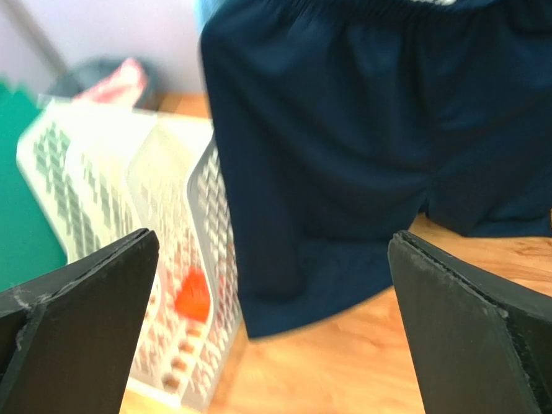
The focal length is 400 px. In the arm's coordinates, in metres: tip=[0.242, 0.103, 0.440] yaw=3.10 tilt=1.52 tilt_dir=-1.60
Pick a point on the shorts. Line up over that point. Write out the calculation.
Shorts: at (402, 126)
Going straight down, the gripper lands at: (337, 409)
Error right in the image: about 0.094 m
Error up in the image: about 0.195 m
Image right, in the arm's axes = (cos(yaw), sin(yaw)) = (cos(3.10), sin(3.10)) = (-0.999, 0.042)
Image up, in the arm's axes = (-sin(yaw), cos(yaw)) = (-0.042, -0.999)
Move = error right * image right + error up * image up = 0.094 * (-0.999, 0.042) + 0.195 * (-0.042, -0.999) = (-0.102, -0.191) m
Goal = tip + move = (0.242, 0.103) + (-0.102, -0.191) = (0.140, -0.088) m
Distance to move = sqrt((-0.102)^2 + (-0.191)^2) = 0.217 m
Lined up before the move (within 0.02 m)? 0.217 >= 0.02, so no
